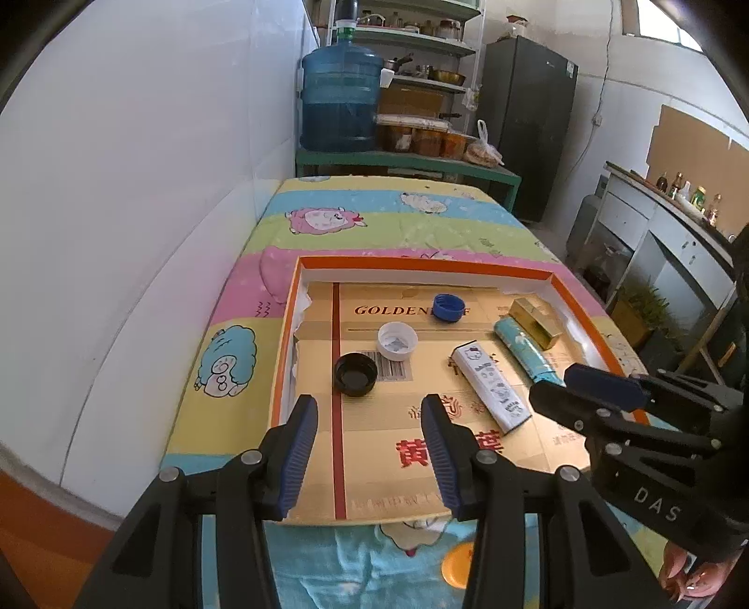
1. Can you confirm whether the black cap @ x=356, y=374 is wider than 5.9 cm?
a) Yes
b) No
b
2. Someone wants to drag the black cap @ x=356, y=374 to the teal box @ x=525, y=347. Do they drag it right or left in the picture?
a) left
b) right
b
3. left or right: which way does the black cap @ x=356, y=374 go to reach the kitty box @ x=489, y=387?
a) right
b) left
a
4. which way does the gold box @ x=536, y=316 need to move to get to the black cap @ x=356, y=374? left or right?
a) left
b) right
a
